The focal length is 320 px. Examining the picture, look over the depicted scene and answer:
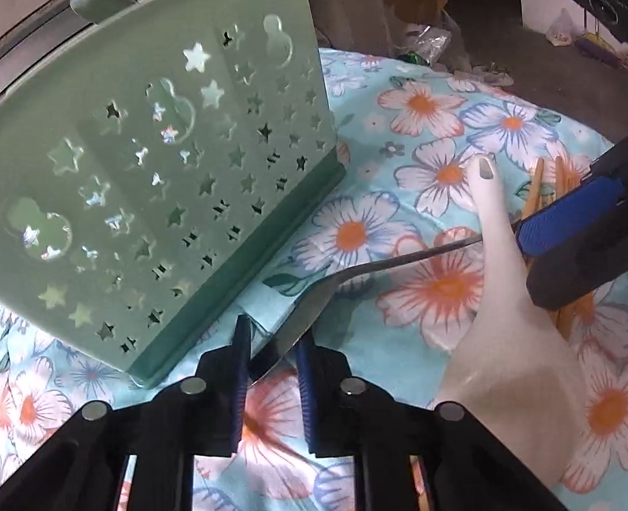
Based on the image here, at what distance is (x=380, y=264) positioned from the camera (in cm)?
14.8

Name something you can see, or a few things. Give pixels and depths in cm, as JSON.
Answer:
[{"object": "metal spoon", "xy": [313, 296], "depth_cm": 12.8}, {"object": "green holder", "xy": [145, 175], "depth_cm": 10.0}]

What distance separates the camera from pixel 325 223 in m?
0.181

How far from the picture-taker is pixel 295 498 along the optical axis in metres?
0.097

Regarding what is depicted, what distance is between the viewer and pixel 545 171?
0.533ft

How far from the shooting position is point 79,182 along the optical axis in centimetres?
7.9

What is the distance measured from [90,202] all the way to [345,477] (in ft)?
0.433

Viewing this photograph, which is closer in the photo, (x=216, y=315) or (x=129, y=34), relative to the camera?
(x=129, y=34)

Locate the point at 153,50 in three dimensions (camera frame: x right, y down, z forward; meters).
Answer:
(-0.049, -0.066, 0.078)

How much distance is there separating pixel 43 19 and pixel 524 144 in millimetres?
470

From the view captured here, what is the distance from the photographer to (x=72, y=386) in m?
0.136

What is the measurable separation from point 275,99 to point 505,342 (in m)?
0.145

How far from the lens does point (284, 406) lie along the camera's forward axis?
0.121 metres

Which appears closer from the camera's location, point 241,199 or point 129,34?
point 129,34

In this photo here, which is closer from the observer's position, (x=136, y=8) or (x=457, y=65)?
(x=136, y=8)

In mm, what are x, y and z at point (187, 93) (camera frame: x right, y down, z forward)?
(-43, -58, 98)

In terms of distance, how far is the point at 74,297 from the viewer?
9.3 cm

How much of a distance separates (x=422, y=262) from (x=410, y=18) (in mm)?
1125
